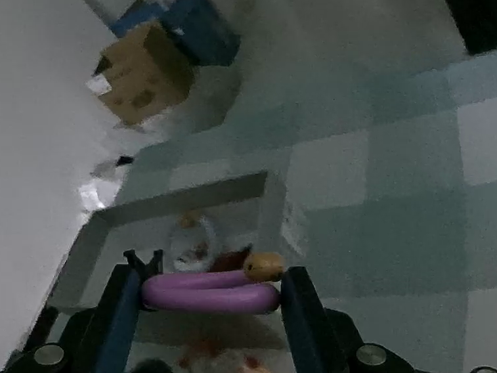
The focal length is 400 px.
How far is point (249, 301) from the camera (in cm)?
10.8
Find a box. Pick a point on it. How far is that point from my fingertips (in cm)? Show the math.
Where the fingertips would meet: pixel (212, 281), depth ~ 12.9 cm
Box: pixel (144, 75), depth ~ 117.4 cm
Ahead = object depth - fingertip depth = 117.4 - 12.9 = 104.5 cm
Right of the fingertips ~ -19.5 cm
Down from the fingertips ~ -31.9 cm
Distance = sqrt(ahead**2 + right**2 + down**2) = sqrt(104.5**2 + (-19.5)**2 + (-31.9)**2) = 111.0 cm
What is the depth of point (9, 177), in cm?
104.4
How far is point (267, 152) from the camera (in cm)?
36.0
